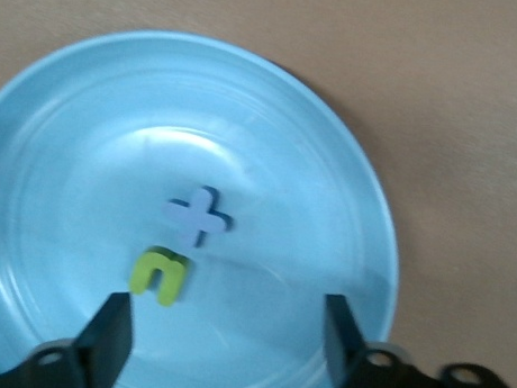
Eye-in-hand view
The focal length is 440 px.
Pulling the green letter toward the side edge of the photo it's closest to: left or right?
left
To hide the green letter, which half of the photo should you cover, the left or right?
left
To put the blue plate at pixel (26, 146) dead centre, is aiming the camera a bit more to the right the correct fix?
no
